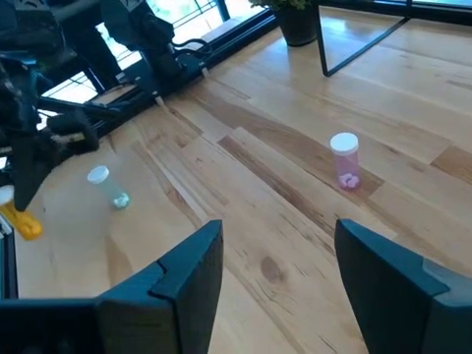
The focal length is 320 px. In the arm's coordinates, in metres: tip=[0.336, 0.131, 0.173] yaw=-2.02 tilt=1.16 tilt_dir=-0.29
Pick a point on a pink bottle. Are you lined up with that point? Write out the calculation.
Pink bottle: pixel (344, 142)
Where the gripper would land if lowered straight down: below the image
Error right in the image: about 0.035 m
Error up in the image: about 0.180 m
Image right, in the arm's axes = (cos(yaw), sin(yaw)) = (cos(-2.02), sin(-2.02)) = (-0.434, -0.901)
Image up, in the arm's axes = (-sin(yaw), cos(yaw)) = (0.901, -0.434)
Move = error right * image right + error up * image up = 0.035 * (-0.434, -0.901) + 0.180 * (0.901, -0.434) = (0.147, -0.110) m
Target = tip + move = (0.336, 0.131) + (0.147, -0.110) = (0.483, 0.021) m
Distance to move = sqrt(0.147^2 + (-0.110)^2) = 0.184 m
Lined up (within 0.02 m)? 0.184 >= 0.02, so no
